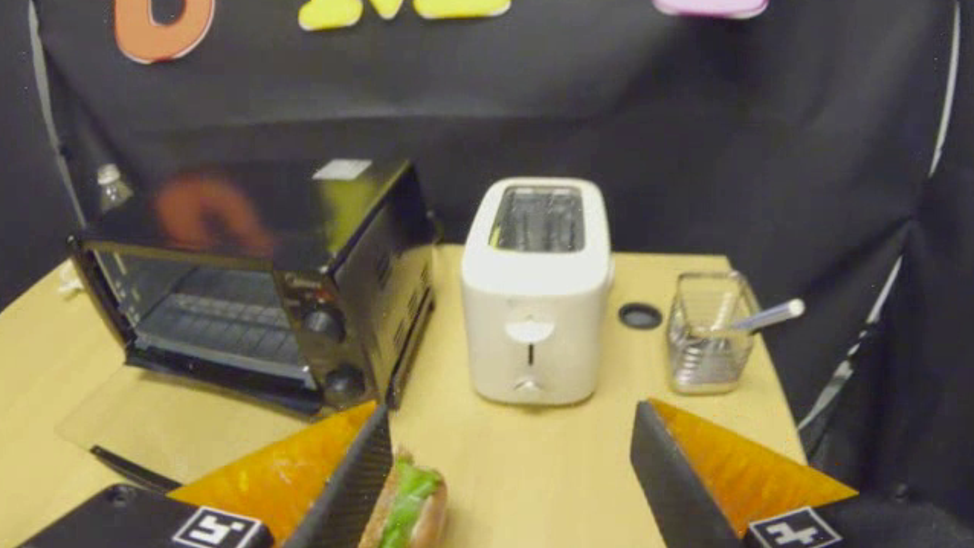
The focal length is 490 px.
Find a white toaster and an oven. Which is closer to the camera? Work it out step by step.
White toaster: at (536, 286), depth ~ 37.8 cm
Oven: at (264, 270), depth ~ 33.5 cm
Depths: 33.5 < 37.8
Closer to the camera: oven
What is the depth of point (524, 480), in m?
0.351
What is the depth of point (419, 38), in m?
0.693
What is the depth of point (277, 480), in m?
0.087
